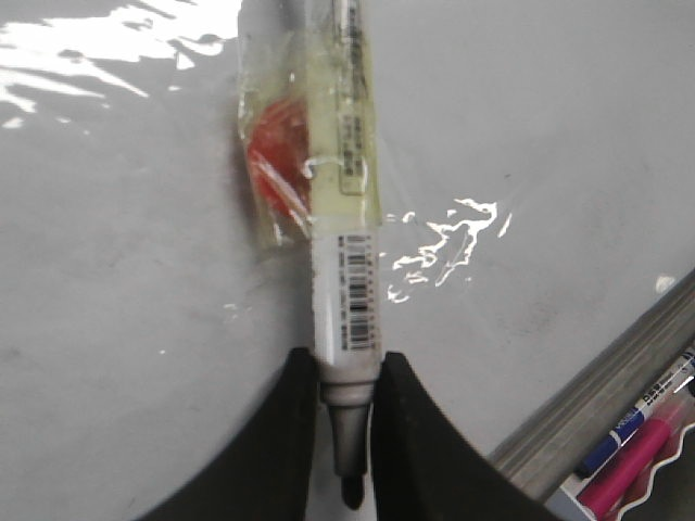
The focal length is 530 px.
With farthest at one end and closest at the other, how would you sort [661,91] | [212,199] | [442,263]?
[661,91] > [442,263] > [212,199]

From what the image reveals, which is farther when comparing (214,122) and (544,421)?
(544,421)

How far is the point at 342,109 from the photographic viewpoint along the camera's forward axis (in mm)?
116

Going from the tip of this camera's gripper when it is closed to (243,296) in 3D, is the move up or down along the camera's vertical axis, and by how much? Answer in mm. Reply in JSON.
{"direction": "up", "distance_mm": 19}

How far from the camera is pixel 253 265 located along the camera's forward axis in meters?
0.13

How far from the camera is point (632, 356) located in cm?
19.3

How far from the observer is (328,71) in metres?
0.12

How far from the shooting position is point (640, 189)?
0.703 feet

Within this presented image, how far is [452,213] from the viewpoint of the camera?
0.17m

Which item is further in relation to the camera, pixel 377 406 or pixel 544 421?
pixel 544 421

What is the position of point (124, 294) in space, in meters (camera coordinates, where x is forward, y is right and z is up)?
(0.115, -0.048, -0.012)

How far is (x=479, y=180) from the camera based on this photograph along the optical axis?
0.17 metres

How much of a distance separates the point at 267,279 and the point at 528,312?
0.300 ft

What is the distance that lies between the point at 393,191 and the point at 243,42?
0.06 metres

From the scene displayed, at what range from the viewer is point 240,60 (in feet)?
0.43

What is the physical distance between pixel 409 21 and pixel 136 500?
0.14 m

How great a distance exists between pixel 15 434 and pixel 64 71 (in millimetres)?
74

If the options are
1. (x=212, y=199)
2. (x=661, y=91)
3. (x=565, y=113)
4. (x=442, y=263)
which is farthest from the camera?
(x=661, y=91)

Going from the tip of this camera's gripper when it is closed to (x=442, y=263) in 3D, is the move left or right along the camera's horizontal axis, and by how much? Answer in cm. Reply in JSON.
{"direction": "right", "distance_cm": 2.9}

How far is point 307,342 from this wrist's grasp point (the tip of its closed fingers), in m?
0.02

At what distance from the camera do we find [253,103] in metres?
0.12

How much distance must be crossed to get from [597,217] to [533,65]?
0.06 metres

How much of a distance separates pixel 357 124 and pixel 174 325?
0.197 ft

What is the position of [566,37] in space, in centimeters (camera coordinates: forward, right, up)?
(19.7, 8.0, 7.4)

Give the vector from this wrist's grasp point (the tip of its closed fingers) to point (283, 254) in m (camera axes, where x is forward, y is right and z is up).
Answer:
(0.017, -0.016, 0.029)

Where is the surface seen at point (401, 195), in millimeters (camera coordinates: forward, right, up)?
(156, 15, 13)

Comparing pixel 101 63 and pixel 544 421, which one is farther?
pixel 544 421
